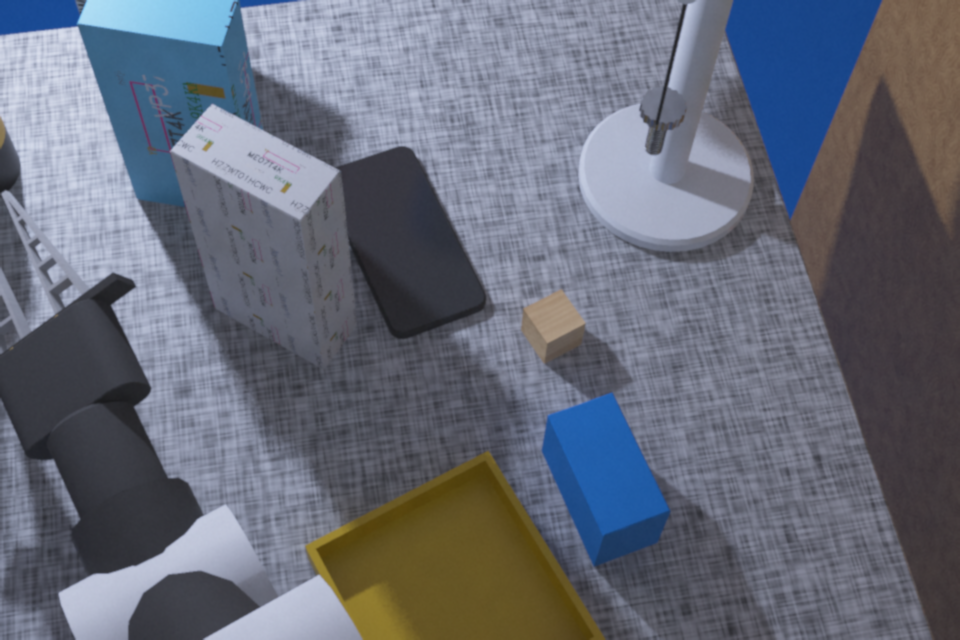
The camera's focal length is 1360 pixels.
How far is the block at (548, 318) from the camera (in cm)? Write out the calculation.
True span ≈ 3.9 cm
Opposite edges: (539, 300), (566, 351)
Apparent span = sqrt((566 - 539)^2 + (351 - 300)^2) = 58 px
Distance = focal length * true span / apparent span = 1360 * 3.9 / 58 = 91.4 cm
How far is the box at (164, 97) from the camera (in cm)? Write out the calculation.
True span ≈ 9.6 cm
Opposite edges: (106, 109), (253, 81)
Apparent span = sqrt((253 - 106)^2 + (109 - 81)^2) = 150 px
Distance = focal length * true span / apparent span = 1360 * 9.6 / 150 = 87.0 cm
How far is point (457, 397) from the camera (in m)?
0.889
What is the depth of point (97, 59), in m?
0.822
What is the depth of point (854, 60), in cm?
218.0
